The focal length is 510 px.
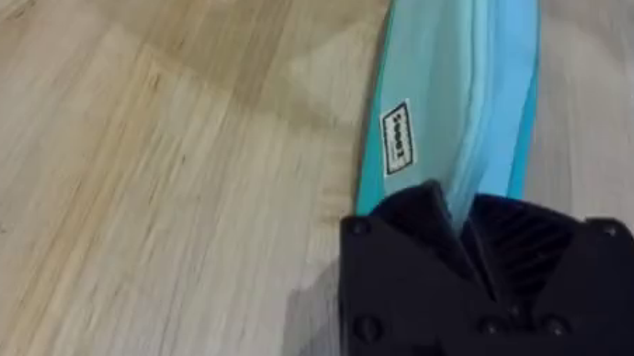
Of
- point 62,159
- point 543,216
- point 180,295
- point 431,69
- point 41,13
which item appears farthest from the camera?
point 41,13

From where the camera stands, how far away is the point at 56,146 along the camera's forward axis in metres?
0.25

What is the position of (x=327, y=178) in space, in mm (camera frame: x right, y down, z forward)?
(6, 0, 266)

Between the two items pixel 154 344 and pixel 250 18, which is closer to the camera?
pixel 154 344

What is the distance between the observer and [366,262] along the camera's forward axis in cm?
12.8

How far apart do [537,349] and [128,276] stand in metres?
0.18

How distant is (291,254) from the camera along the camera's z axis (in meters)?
0.25

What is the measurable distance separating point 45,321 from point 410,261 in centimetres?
16.8

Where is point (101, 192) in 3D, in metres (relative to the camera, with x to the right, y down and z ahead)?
(-0.102, 0.007, 0.247)

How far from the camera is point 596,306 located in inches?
4.20

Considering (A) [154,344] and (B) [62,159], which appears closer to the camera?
(A) [154,344]

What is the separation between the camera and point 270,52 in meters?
0.30

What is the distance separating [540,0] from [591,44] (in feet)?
0.15

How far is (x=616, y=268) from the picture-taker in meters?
0.12

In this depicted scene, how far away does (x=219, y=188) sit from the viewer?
25.6 centimetres

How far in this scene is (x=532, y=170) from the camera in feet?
0.94

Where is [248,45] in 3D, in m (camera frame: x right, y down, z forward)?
(-0.040, -0.078, 0.298)

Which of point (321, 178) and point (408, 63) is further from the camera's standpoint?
point (321, 178)

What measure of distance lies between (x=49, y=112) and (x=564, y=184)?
279 millimetres

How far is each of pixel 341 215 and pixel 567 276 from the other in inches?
5.87

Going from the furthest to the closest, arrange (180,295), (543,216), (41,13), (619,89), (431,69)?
(619,89), (41,13), (180,295), (431,69), (543,216)

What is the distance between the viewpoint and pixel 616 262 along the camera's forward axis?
11.8cm

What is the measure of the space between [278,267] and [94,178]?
0.10 m
